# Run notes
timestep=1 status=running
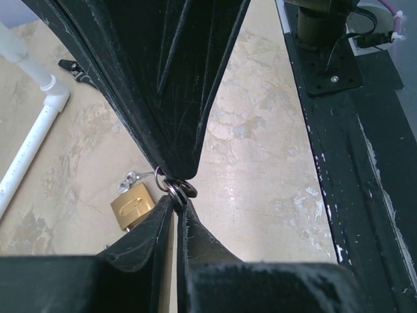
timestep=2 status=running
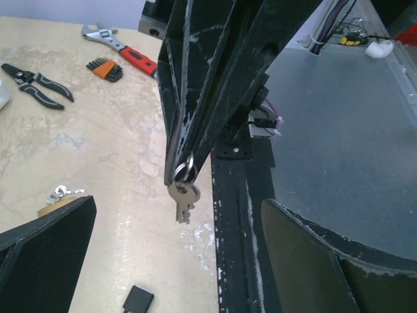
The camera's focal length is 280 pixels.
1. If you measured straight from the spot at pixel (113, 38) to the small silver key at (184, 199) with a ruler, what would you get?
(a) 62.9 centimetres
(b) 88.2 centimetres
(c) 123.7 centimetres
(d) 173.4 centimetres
a
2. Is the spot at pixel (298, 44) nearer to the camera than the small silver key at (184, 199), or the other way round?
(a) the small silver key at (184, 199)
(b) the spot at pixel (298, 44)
a
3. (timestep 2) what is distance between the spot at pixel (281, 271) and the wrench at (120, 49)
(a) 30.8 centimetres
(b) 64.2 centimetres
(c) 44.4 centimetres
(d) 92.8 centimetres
b
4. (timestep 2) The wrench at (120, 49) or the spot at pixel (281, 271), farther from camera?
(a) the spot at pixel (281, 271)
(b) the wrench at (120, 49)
b
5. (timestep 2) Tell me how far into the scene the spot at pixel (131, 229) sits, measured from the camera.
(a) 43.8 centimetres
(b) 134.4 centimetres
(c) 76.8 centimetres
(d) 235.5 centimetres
a
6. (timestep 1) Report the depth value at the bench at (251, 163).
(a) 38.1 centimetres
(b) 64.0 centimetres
a
